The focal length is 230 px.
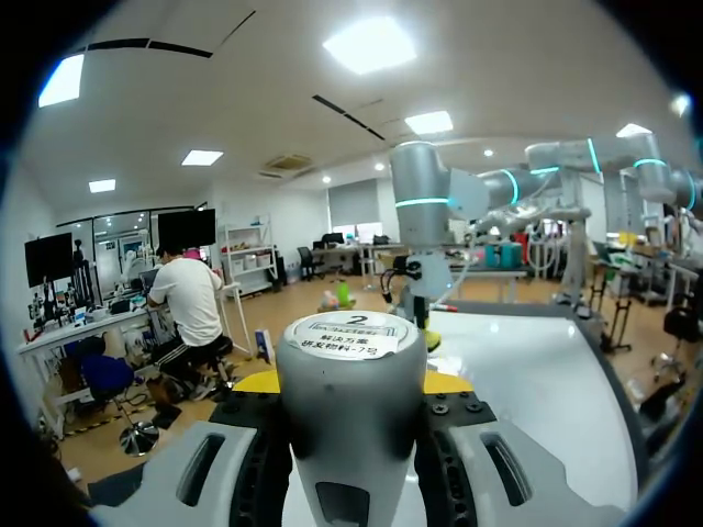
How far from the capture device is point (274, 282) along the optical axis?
4.94 meters

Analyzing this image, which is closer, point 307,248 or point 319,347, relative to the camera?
point 319,347

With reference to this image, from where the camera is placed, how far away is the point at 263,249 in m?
4.76

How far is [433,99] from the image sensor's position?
2.12 meters

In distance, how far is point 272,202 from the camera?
16.593 feet

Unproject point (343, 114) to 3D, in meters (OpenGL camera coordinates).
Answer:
(-0.180, 2.015, -2.487)

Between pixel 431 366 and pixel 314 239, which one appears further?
pixel 314 239

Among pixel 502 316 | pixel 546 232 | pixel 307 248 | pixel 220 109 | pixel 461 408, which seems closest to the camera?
pixel 461 408

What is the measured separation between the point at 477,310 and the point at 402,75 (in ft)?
7.62

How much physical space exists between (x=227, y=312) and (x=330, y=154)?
3349 millimetres

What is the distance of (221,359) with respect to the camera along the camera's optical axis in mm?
1449

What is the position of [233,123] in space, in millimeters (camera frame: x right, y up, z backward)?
(-1545, 1853, -2161)

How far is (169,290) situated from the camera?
112.8 cm

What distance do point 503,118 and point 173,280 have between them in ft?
13.54

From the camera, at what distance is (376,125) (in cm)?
288.7

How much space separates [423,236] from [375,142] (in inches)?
149.17

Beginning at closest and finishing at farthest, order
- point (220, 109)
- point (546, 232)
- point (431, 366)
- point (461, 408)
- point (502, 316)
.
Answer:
1. point (461, 408)
2. point (431, 366)
3. point (502, 316)
4. point (220, 109)
5. point (546, 232)

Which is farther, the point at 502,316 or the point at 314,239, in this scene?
the point at 314,239

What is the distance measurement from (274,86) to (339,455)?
2.64 meters

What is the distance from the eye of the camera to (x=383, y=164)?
14.827 ft

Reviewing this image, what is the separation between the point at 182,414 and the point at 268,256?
13.451ft

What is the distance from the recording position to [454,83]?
1.74m

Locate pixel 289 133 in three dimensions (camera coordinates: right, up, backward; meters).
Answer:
(-0.970, 1.983, -2.804)
